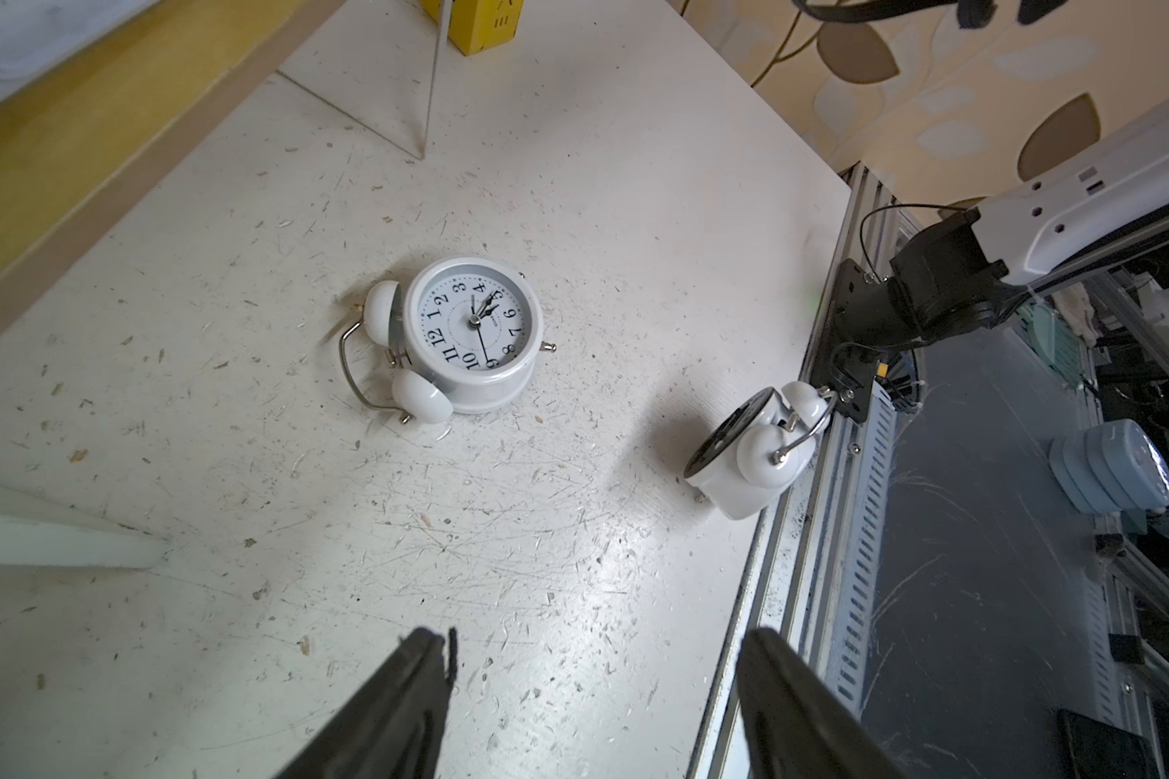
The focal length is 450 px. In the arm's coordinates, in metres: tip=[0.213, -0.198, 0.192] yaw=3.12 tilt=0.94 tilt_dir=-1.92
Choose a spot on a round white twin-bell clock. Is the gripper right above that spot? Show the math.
Round white twin-bell clock: at (473, 331)
Where the gripper would land: (463, 620)
Gap right in the image ≈ -0.016 m (measured in the arm's xy plane; from this camera angle, the point appears right of the landing spot)
Gap up in the image ≈ 0.148 m
Image right, in the arm's axes = (cos(yaw), sin(yaw)) = (cos(3.12), sin(3.12)) = (-1.000, 0.022)
Image up, in the arm's axes = (-sin(yaw), cos(yaw)) = (-0.022, -1.000)
Move = gap right * image right + gap up * image up = -0.016 * (-1.000, 0.022) + 0.148 * (-0.022, -1.000) = (0.013, -0.148) m
Goal = tip + move = (0.213, -0.198) + (0.013, -0.148) = (0.226, -0.346) m
Distance to move = sqrt(0.013^2 + (-0.148)^2) = 0.149 m
Lined up (within 0.02 m)? 0.149 >= 0.02, so no
